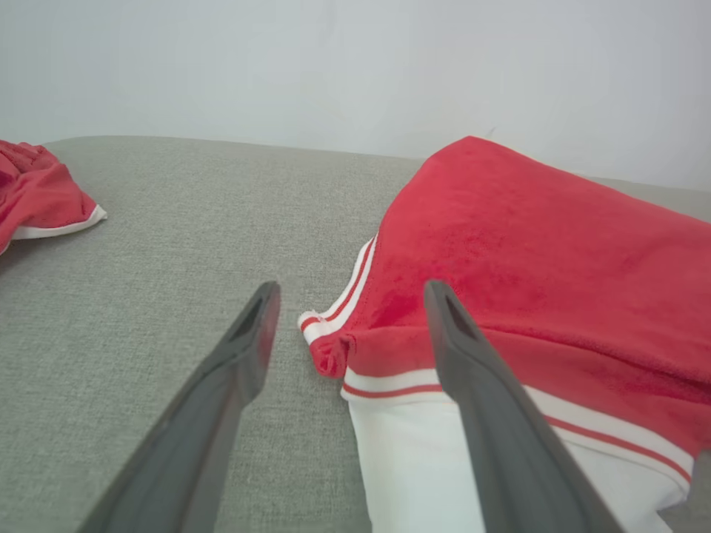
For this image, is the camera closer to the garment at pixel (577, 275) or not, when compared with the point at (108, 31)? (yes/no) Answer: yes
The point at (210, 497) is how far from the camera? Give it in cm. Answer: The point at (210, 497) sits about 6.2 cm away.
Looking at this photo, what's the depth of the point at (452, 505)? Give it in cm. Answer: 14.1 cm or so.
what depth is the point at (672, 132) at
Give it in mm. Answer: Around 602 mm.
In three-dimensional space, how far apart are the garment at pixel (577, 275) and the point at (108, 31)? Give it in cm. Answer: Somewhere around 66.7 cm.
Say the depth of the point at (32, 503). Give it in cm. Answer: Depth: 12.6 cm.
